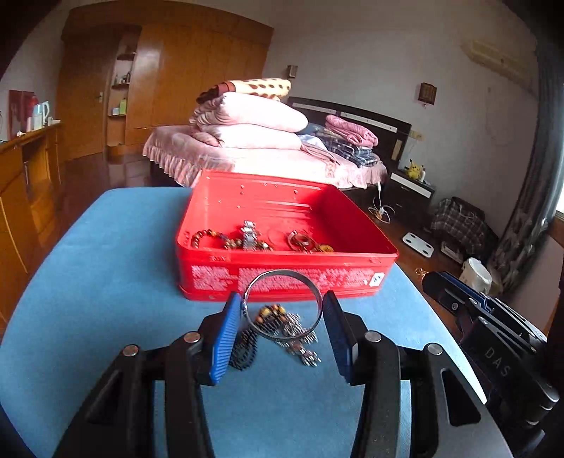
Operator: Estimate depth: the point at <336, 75>.
Robot: The picture puts the point at <336, 75> at a depth of 2.26 metres.
Operator: Straight-line distance, the point at <176, 174> to the point at <336, 75>?
Robot: The point at <176, 174> and the point at <336, 75> are 2.54 metres apart.
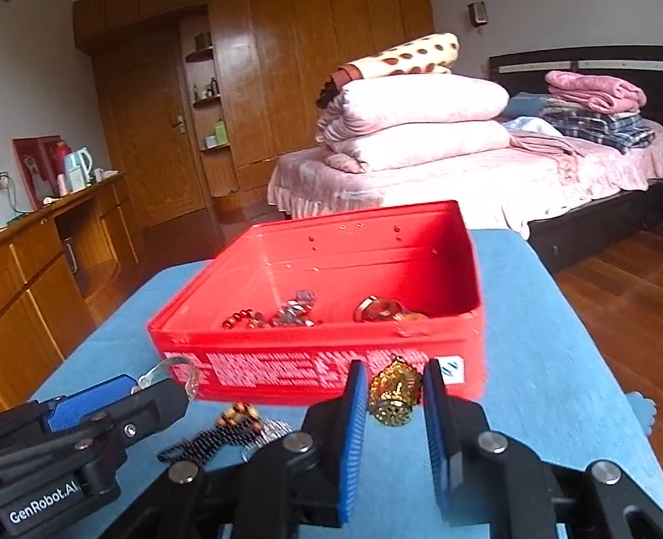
Operator: Estimate depth: the point at <128, 95>.
Robot: The picture puts the point at <128, 95> at a depth of 3.22 metres.
Operator: Straight-line distance, the point at <140, 482> to the point at <483, 168>?
Robot: The point at <140, 482> and the point at <483, 168> are 1.17 metres apart.
